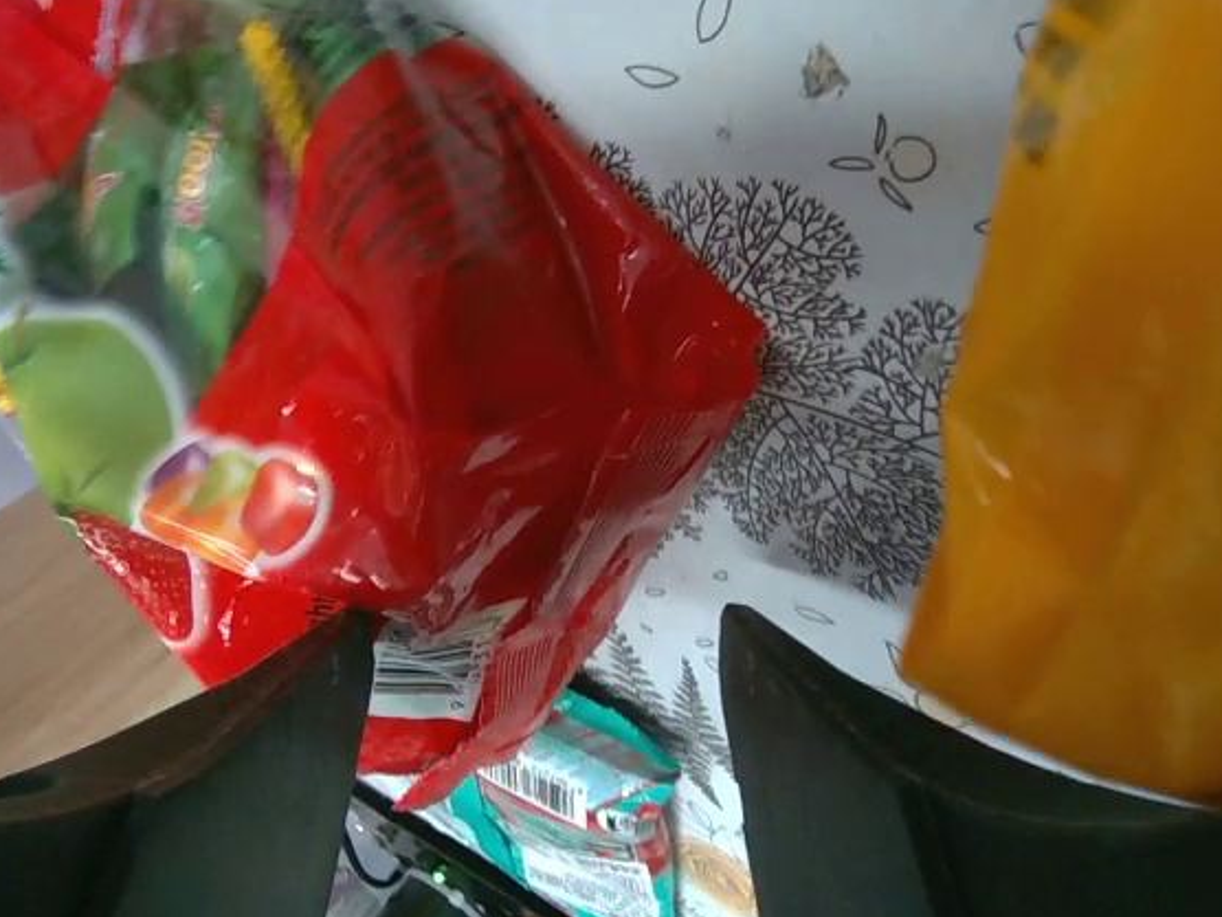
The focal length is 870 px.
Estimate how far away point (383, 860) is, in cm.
53.0
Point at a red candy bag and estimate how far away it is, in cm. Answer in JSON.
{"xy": [324, 328], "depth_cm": 11.3}
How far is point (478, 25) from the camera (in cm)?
12.5
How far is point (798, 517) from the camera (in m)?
0.148
